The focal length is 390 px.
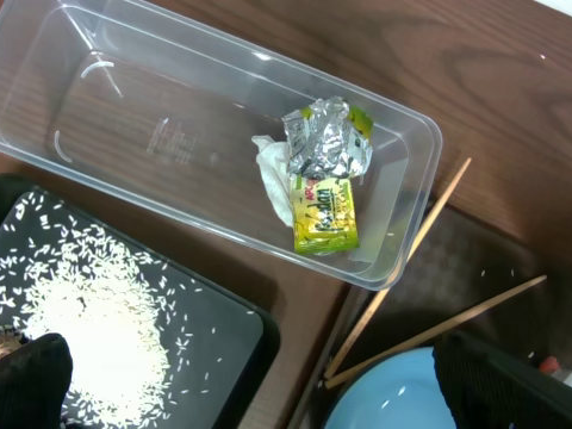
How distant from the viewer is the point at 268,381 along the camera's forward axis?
0.35 meters

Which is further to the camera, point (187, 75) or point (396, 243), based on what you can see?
point (187, 75)

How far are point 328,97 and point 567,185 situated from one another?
287 mm

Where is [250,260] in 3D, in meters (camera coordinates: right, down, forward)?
(-0.033, 0.042, 0.355)

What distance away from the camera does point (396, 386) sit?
0.36 meters

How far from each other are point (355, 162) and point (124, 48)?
236 millimetres

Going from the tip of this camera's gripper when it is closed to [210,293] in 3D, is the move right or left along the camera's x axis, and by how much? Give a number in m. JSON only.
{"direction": "left", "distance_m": 0.059}

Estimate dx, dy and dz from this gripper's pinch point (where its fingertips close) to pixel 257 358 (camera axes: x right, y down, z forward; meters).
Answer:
(-0.017, 0.093, 0.247)

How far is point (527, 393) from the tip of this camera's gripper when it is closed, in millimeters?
56

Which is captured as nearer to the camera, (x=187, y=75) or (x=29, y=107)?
(x=29, y=107)

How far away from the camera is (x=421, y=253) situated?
0.38 m

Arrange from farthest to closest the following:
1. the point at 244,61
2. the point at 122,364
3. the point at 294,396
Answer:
the point at 294,396 → the point at 122,364 → the point at 244,61

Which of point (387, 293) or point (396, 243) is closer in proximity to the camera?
point (396, 243)

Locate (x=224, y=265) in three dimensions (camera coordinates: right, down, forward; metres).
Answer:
(-0.057, 0.046, 0.351)

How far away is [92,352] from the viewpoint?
1.050 ft

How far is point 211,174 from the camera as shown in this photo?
0.35 m

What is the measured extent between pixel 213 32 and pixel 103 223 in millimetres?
183

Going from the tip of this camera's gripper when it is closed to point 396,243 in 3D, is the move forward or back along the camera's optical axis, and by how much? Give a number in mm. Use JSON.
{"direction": "forward", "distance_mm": 195}

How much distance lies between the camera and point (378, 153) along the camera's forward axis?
35.0 centimetres

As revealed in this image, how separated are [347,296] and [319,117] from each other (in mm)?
168

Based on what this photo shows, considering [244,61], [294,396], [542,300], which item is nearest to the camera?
[244,61]

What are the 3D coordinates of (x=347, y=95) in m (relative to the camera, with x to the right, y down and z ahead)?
(0.044, -0.087, 0.288)

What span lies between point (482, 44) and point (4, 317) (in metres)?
0.53

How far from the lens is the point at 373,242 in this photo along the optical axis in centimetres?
32.3

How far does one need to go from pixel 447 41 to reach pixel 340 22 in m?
0.11

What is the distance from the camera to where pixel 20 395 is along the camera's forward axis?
2.82 inches

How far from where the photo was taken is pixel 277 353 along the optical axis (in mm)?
329
